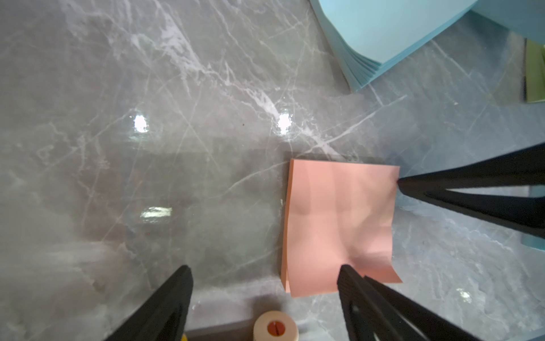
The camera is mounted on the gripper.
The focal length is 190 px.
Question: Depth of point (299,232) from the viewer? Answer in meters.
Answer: about 0.120 meters

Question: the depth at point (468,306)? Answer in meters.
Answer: about 0.165 meters

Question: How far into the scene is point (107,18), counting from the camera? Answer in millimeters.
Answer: about 96 millimeters

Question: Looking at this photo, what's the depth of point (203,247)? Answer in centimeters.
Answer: about 11.5 centimeters

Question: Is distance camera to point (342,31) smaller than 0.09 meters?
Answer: no

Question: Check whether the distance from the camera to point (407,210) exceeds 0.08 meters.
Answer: yes

